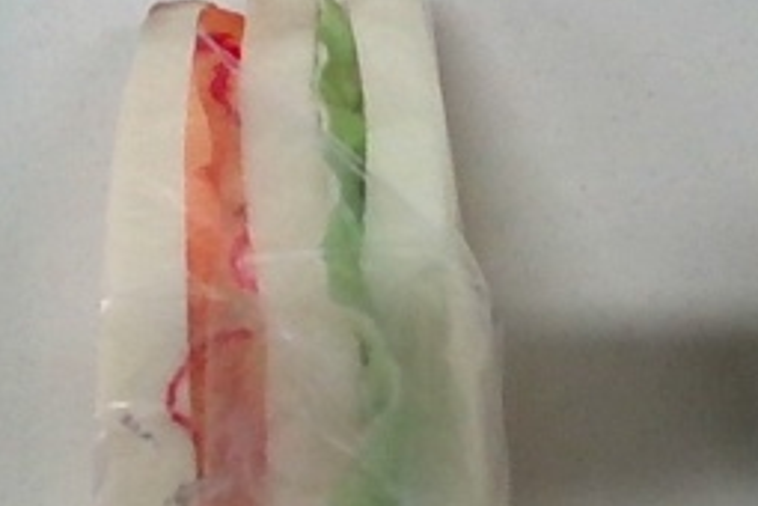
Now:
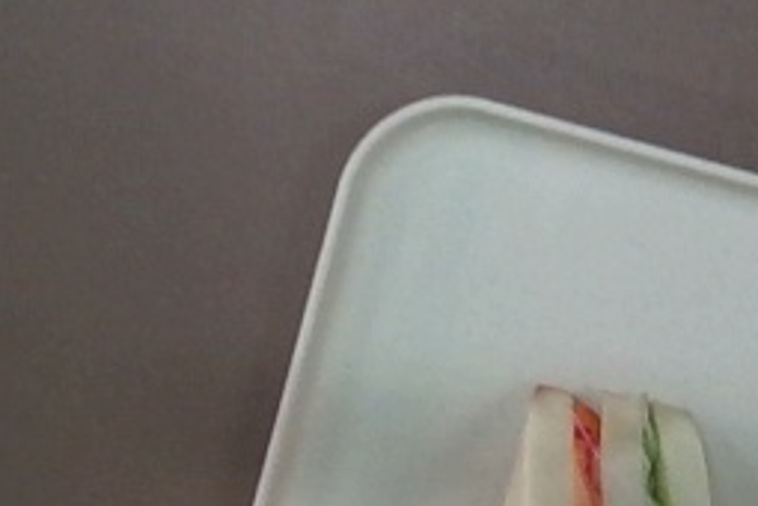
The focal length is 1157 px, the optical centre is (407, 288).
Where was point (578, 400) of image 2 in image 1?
[208, 4]
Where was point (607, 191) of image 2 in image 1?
out of view
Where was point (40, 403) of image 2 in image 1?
out of view
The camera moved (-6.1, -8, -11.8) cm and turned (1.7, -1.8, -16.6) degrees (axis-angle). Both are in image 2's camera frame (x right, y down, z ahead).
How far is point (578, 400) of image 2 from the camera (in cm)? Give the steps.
Same point in image 1: (208, 4)
Lens distortion: small
With the camera's turn undone = (208, 4) rotated by (-1.7, 1.8, 16.6) degrees = (329, 1)
Shift in y = 1 - 400 = -399 px
Pixels from centre = 1 - 288 = -287 px
Depth = (focal length · move down - pixels from centre · move ahead) / shift = (1157 · (-8) - (-287) · (-11.8)) / (-399) = (-9256 - 3386.6) / (-399) = -12642.6 / (-399) = 31.7 cm
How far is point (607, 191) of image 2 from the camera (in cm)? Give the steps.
Same point in image 1: out of view, so can't triangulate
Depth by eye ≈ 32.4 cm
